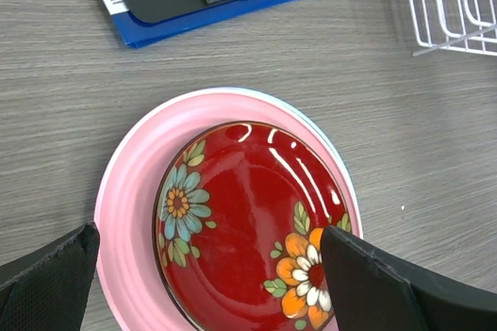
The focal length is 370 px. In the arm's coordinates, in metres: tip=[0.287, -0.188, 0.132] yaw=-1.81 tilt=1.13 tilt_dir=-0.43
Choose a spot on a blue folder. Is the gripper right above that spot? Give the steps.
Blue folder: pixel (138, 34)
Going straight down, the gripper lands at: (165, 244)
Gap right in the image ≈ -0.019 m
Gap up in the image ≈ 0.148 m
Image right, in the arm's axes = (cos(yaw), sin(yaw)) = (cos(-1.81), sin(-1.81)) = (-0.237, -0.972)
Image up, in the arm's axes = (-sin(yaw), cos(yaw)) = (0.972, -0.237)
Move = gap right × image right + gap up × image up = -0.019 × (-0.237, -0.972) + 0.148 × (0.972, -0.237) = (0.148, -0.017) m
Target = tip + move = (0.287, -0.188) + (0.148, -0.017) = (0.435, -0.205) m
Length of the move = √(0.148² + (-0.017)²) = 0.149 m
Lined up (within 0.02 m)? 0.149 ≥ 0.02, so no
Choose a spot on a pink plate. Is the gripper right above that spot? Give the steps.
Pink plate: pixel (146, 313)
Going straight down, the gripper lands at: (165, 244)
Gap right in the image ≈ -0.008 m
Gap up in the image ≈ -0.041 m
Image right, in the arm's axes = (cos(yaw), sin(yaw)) = (cos(-1.81), sin(-1.81)) = (-0.237, -0.972)
Image up, in the arm's axes = (-sin(yaw), cos(yaw)) = (0.972, -0.237)
Move = gap right × image right + gap up × image up = -0.008 × (-0.237, -0.972) + (-0.041) × (0.972, -0.237) = (-0.038, 0.017) m
Target = tip + move = (0.287, -0.188) + (-0.038, 0.017) = (0.249, -0.171) m
Length of the move = √((-0.038)² + 0.017²) = 0.042 m
Lined up (within 0.02 m)? 0.042 ≥ 0.02, so no
